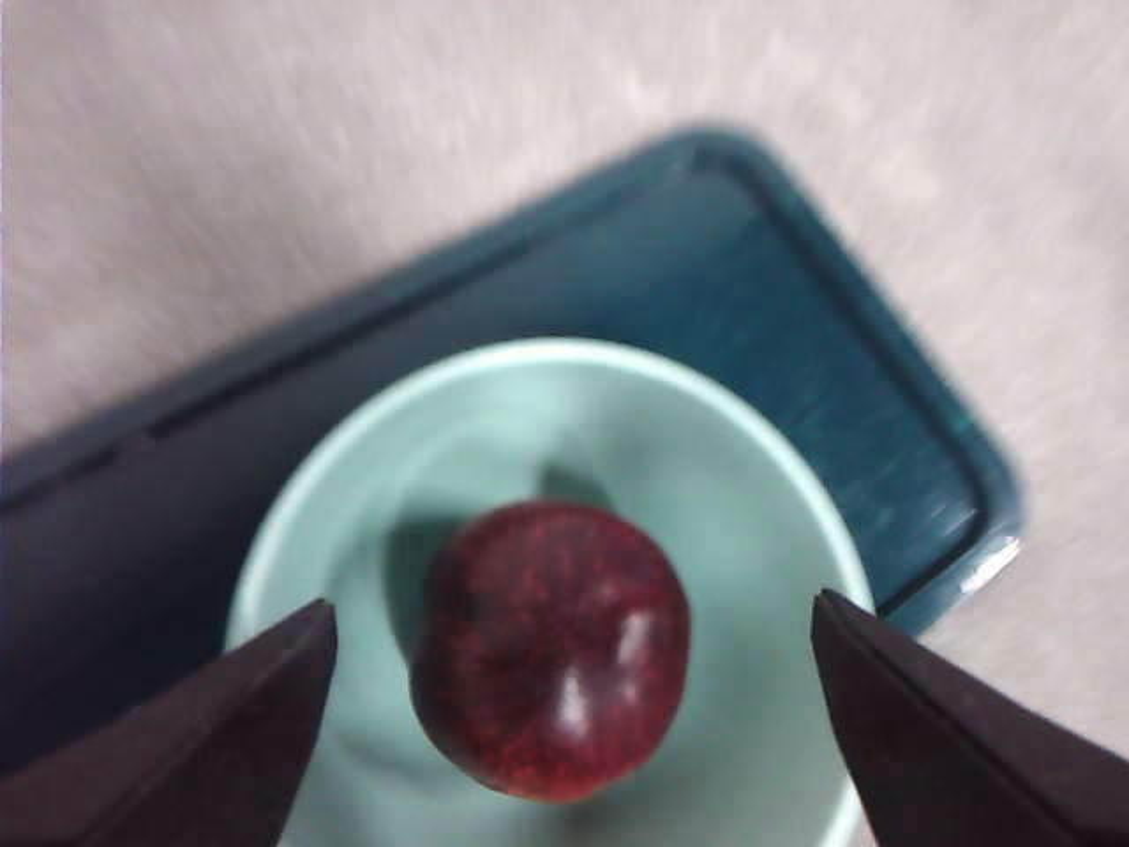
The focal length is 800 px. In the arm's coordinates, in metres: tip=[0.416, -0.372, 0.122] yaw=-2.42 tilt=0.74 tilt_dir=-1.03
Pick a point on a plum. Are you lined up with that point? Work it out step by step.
Plum: at (551, 648)
Where the gripper would land if it went straight down: (559, 637)
Gap right in the picture ~ -0.001 m
Gap up in the picture ~ -0.002 m
Picture right, in the arm's axes = (cos(yaw), sin(yaw)) = (cos(-2.42), sin(-2.42)) = (-0.751, -0.661)
Picture up, in the arm's axes = (-sin(yaw), cos(yaw)) = (0.661, -0.751)
Move = gap right * picture right + gap up * picture up = -0.001 * (-0.751, -0.661) + (-0.002) * (0.661, -0.751) = (-0.001, 0.002) m
New position = tip + move = (0.416, -0.372) + (-0.001, 0.002) = (0.415, -0.370) m
Length of the move = sqrt((-0.001)**2 + 0.002**2) = 0.002 m
Lined up (within 0.02 m)? 0.002 < 0.02, so yes
